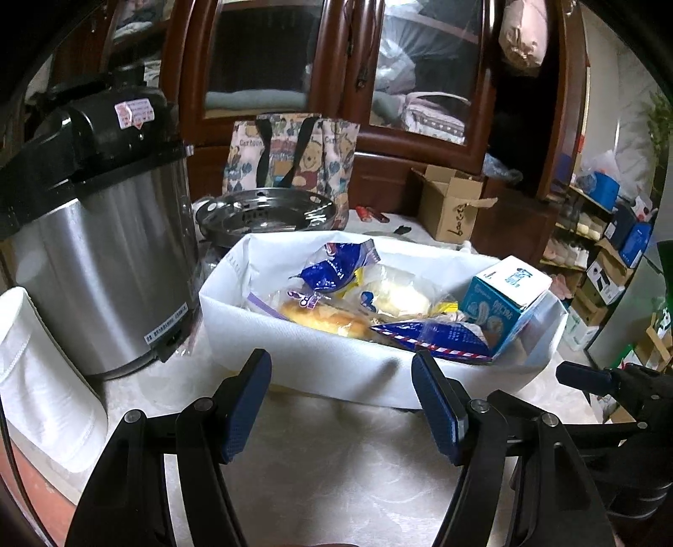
What depth does the camera see the surface at (x=384, y=128) at?
(A) 34.7 cm
(B) 51.4 cm
Answer: B
From where this photo was taken, how far away is the surface at (x=308, y=417)?
(A) 10.6 cm
(B) 19.5 cm
Answer: B
In three-dimensional space, how far apart are the surface at (x=522, y=415) and the surface at (x=353, y=88)?
(A) 62.2 cm
(B) 103.7 cm
(C) 37.3 cm
Answer: A
Give the depth of the surface at (x=440, y=373) relative to the camera.
(A) 23.3 cm
(B) 14.6 cm
(C) 9.2 cm
Answer: C
Can you estimate how far the surface at (x=279, y=205) is from the surface at (x=384, y=128)?
(A) 68.5 cm
(B) 312.7 cm
(C) 146.4 cm
(D) 32.1 cm
Answer: D
Which is farther out, the surface at (x=505, y=224) or the surface at (x=279, y=205)?
(A) the surface at (x=279, y=205)
(B) the surface at (x=505, y=224)
Answer: B
The surface at (x=522, y=415) is how far from the camera?
(A) 9.5 cm
(B) 18.2 cm
Answer: A
